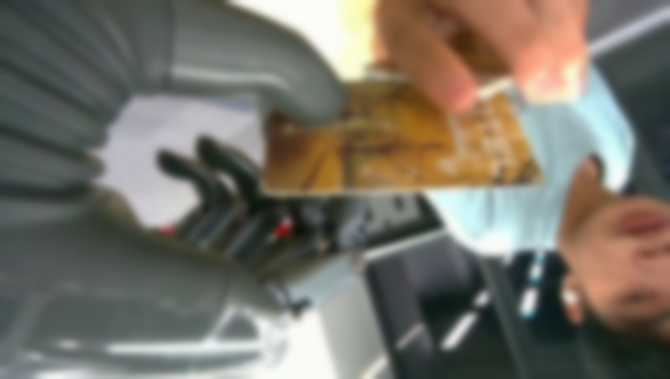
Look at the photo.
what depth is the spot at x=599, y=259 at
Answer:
400 mm
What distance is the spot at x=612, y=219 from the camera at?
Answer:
396 mm
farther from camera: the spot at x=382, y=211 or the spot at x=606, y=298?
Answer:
the spot at x=382, y=211
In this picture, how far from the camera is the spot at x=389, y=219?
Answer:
952 mm
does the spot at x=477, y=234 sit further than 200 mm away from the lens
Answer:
yes
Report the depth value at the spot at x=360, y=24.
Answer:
442 mm
